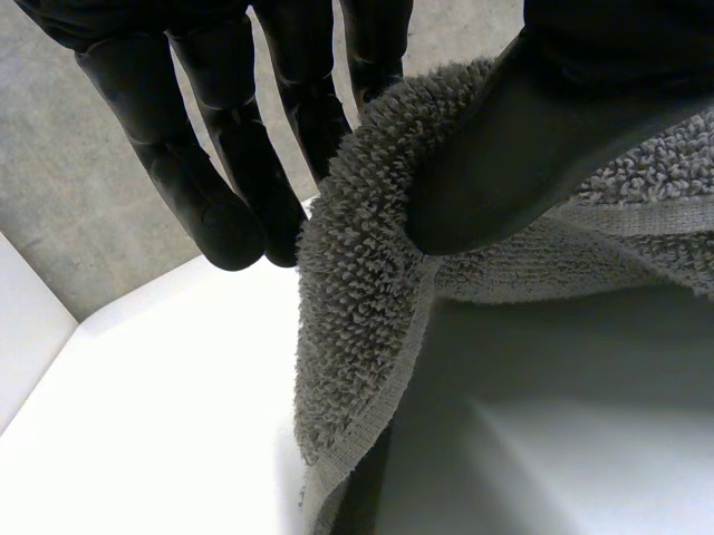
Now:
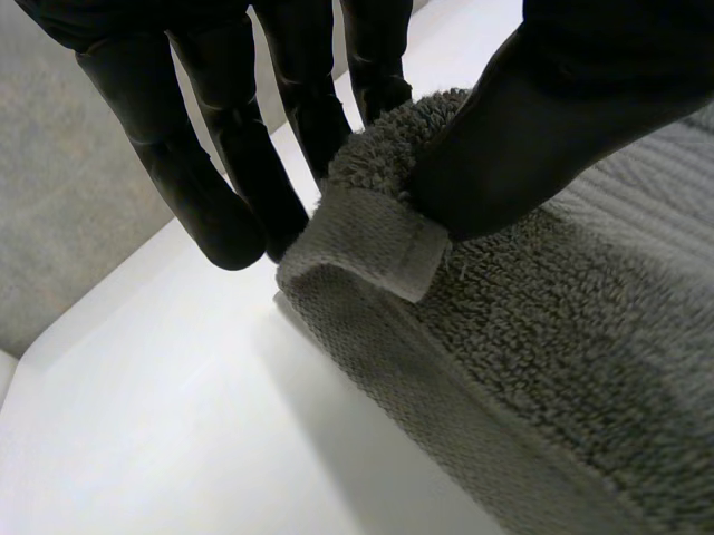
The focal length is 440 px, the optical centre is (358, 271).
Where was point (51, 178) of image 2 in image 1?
[145, 187]
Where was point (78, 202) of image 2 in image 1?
[160, 210]
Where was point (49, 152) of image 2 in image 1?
hidden
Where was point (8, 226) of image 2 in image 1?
[103, 217]
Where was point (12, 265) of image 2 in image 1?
[97, 248]
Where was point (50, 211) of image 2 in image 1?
[137, 212]
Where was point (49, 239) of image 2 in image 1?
[130, 234]
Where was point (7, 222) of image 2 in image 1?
[103, 214]
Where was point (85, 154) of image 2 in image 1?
hidden
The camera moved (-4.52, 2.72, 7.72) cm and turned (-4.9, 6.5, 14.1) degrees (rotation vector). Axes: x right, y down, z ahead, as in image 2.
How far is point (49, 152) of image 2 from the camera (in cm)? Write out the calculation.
In image 1: hidden, so can't triangulate
Depth ≈ 55.6 cm
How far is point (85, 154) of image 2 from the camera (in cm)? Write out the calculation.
In image 1: hidden, so can't triangulate
Depth ≈ 57.3 cm
